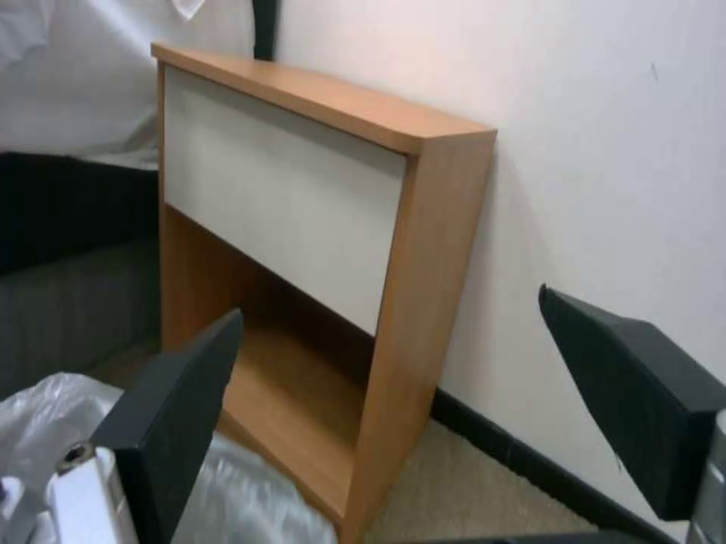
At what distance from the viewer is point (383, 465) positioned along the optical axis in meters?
0.540

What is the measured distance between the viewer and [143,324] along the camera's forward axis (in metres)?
0.683

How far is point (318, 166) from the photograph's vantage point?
38.9cm

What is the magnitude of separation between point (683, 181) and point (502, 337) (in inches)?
12.67

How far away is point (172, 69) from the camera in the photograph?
0.470 metres

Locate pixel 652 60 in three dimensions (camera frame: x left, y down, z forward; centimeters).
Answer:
(-39.5, -21.8, 49.9)

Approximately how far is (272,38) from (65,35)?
40.7 cm

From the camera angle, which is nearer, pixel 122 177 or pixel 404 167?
pixel 404 167

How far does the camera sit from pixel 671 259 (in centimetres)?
53.6

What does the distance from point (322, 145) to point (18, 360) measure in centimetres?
50.3

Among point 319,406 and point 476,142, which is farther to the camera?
point 319,406

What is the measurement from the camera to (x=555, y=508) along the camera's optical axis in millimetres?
681

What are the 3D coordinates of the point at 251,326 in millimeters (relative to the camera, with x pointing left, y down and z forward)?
(230, 82, 748)

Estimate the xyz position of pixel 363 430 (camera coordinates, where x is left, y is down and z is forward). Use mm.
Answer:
(1, 141, 437)

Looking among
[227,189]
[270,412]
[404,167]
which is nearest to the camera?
[404,167]

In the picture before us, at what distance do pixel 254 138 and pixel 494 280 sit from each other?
462mm

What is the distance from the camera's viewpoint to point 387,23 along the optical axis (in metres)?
0.670

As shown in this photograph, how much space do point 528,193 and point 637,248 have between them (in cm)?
17.0

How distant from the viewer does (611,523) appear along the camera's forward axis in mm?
655

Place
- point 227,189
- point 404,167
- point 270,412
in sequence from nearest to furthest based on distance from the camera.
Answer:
point 404,167
point 227,189
point 270,412

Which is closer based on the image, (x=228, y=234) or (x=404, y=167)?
(x=404, y=167)

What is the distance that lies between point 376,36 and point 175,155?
1.294 ft

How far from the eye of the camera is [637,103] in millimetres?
517
